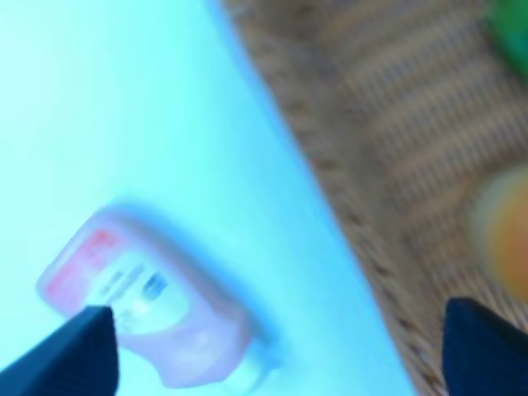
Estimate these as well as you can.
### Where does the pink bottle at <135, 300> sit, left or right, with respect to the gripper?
Left

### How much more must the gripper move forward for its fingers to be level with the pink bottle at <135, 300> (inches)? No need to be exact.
About 4 in

